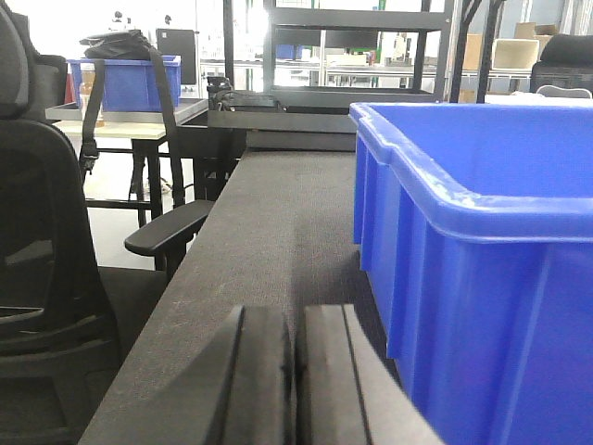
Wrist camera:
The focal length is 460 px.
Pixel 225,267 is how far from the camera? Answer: 51.2 cm
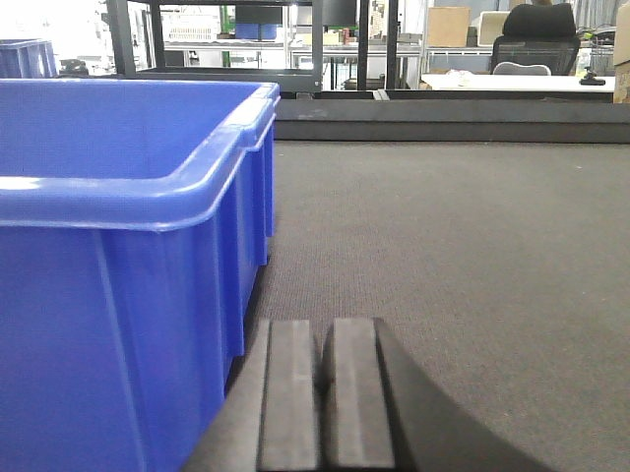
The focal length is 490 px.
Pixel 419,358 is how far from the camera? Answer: 35.6 cm
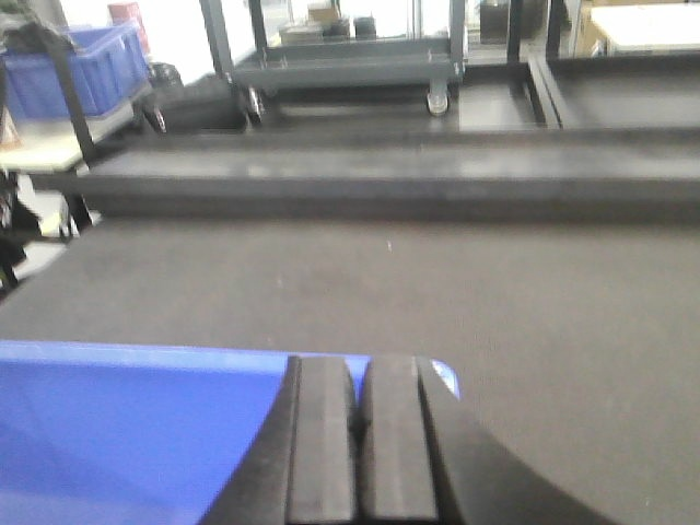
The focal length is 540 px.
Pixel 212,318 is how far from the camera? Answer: 73.1 cm
